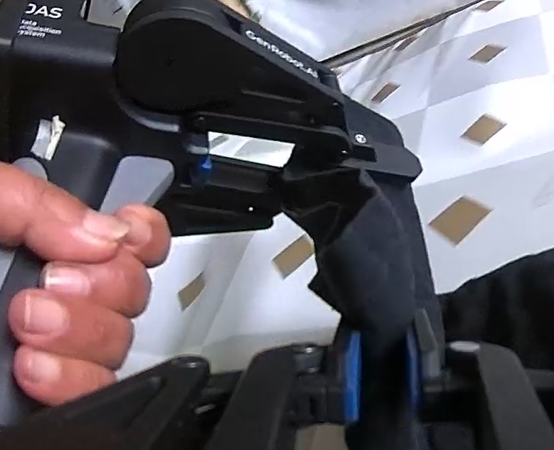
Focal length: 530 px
how far away is the surface at (465, 231) from the camera in this shot 0.402 m
Tell me the distance from the camera to the surface at (433, 244). 0.412 m
Who's closer to the camera, the surface at (389, 27) or the surface at (270, 269)? the surface at (270, 269)
What's the camera depth reading for the surface at (254, 268)? 0.546 m
what depth is the surface at (433, 4) at 1.552 m
How far is the surface at (66, 108) from me, looking through this camera? 0.172 m
